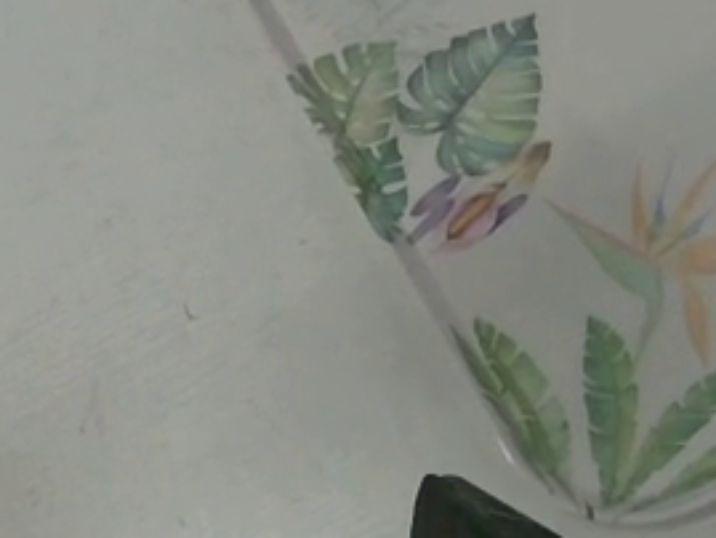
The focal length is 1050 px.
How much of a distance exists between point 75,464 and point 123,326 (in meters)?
0.060

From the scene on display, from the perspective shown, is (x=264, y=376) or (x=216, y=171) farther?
(x=216, y=171)

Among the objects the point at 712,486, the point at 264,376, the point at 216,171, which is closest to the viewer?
the point at 712,486

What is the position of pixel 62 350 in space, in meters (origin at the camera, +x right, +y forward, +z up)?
(-0.123, 0.426, -0.034)

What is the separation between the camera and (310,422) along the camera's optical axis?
401 mm

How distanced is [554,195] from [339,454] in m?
0.125

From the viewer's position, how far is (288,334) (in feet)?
1.356

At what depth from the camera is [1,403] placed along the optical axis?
1.388 feet

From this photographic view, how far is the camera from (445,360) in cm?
40.0

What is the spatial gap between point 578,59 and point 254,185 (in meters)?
0.133

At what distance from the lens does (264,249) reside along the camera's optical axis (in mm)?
427

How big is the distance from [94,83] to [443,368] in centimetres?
20.3

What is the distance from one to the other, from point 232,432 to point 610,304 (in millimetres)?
146

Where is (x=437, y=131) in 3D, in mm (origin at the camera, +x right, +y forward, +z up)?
(29, 427, 53)

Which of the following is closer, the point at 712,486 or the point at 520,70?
the point at 712,486

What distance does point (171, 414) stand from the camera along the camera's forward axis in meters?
0.410

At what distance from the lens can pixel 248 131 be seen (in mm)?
445

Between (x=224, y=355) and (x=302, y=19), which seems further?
(x=302, y=19)

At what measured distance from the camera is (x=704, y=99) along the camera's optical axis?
1.358ft

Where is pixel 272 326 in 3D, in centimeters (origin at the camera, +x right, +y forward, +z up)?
(-3.4, 41.6, -2.3)

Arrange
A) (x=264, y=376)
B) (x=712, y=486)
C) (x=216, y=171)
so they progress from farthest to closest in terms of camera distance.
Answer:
(x=216, y=171) → (x=264, y=376) → (x=712, y=486)

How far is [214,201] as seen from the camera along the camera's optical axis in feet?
1.435

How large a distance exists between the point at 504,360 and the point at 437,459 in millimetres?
43
